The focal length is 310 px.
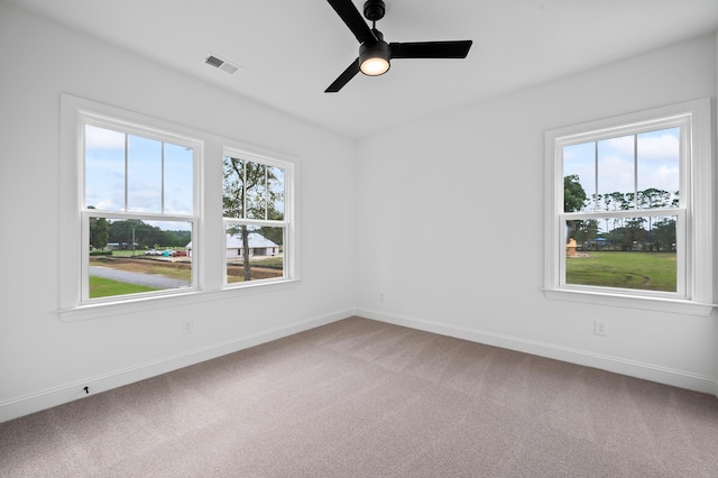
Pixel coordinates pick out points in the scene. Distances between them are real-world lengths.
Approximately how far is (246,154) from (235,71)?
0.87m

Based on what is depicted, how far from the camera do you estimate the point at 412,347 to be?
342cm

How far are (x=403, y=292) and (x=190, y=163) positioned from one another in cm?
295

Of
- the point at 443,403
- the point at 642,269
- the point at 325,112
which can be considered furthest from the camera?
the point at 325,112

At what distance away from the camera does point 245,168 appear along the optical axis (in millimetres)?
3568

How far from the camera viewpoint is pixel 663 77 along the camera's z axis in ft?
8.48

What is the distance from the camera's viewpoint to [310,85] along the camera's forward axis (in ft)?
10.4

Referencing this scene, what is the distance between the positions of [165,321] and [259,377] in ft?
3.28

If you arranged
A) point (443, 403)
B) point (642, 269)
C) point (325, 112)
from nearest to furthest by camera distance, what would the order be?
point (443, 403)
point (642, 269)
point (325, 112)

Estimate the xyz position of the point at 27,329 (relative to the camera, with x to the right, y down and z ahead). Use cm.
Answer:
(-228, 62, 214)

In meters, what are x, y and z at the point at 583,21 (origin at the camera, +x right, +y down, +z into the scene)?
(1.63, -1.57, 2.26)

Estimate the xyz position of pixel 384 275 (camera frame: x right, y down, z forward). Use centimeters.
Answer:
(36, 52, 447)

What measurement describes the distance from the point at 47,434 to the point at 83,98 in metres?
2.32

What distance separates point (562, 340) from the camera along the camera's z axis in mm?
3051

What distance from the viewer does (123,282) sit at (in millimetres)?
2658

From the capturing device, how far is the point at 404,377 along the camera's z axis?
270 cm

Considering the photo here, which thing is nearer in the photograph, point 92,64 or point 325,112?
point 92,64

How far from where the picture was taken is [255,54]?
8.64 ft

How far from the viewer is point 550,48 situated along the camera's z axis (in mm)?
2570

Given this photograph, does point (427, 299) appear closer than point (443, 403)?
No

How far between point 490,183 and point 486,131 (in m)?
0.59

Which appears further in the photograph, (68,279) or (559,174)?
(559,174)

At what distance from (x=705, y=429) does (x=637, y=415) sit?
1.07ft
